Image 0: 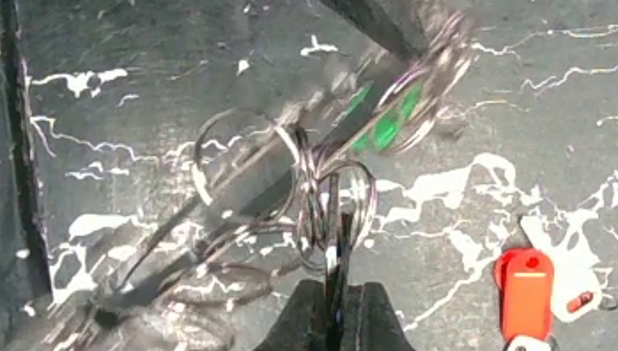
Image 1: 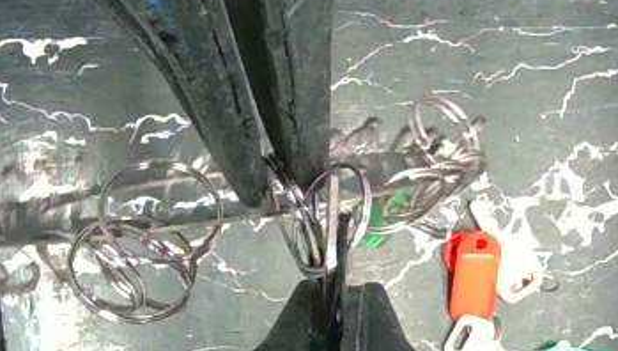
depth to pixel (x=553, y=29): 37.4 cm
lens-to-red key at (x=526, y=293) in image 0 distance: 33.9 cm
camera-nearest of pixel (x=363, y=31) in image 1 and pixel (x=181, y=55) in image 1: pixel (x=181, y=55) in image 1
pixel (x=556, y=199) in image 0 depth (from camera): 34.6 cm
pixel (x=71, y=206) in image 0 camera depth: 35.7 cm
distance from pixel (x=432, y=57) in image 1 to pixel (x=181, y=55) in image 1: 27.7 cm
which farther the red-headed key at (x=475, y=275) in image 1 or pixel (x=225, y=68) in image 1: the red-headed key at (x=475, y=275) in image 1
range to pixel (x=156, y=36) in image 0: 35.4 cm
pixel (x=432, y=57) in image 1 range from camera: 36.7 cm
